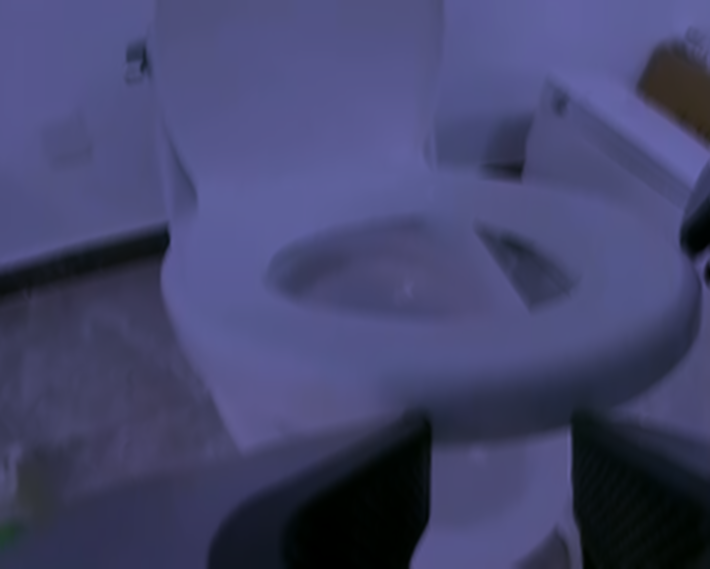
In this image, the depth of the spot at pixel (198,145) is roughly 42.3 cm.
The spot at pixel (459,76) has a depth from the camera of 83.8 cm.
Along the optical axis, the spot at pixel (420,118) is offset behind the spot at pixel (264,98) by 7.3 cm.
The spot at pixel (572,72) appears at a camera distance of 90.4 cm.
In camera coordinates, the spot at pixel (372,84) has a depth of 45.0 cm.
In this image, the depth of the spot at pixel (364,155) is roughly 50.5 cm.
